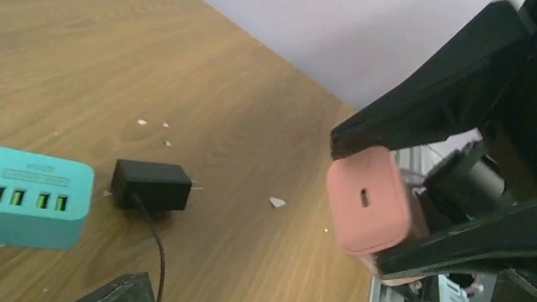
Query: If someone behind the camera can't find the black plug, should I say check to the left or right of the teal power strip?
Result: right
Query: If the camera swivels sideways, in which direction, right or left, does the black plug get centred before it is lost?
Result: left
Query: Swinging the camera right or left would put the teal power strip farther from the centre of view. Which is it?
Result: right
